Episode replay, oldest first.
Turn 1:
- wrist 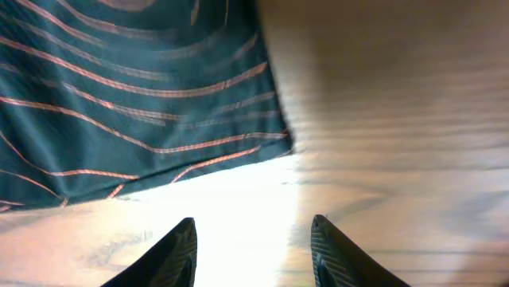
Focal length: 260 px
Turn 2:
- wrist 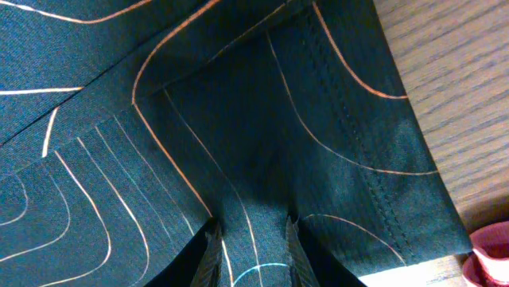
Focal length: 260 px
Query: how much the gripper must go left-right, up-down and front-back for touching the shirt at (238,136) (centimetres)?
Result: Left 0.4 cm, up 3.8 cm, forward 0.5 cm
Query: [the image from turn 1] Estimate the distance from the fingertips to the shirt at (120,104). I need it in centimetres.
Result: 8.2 cm
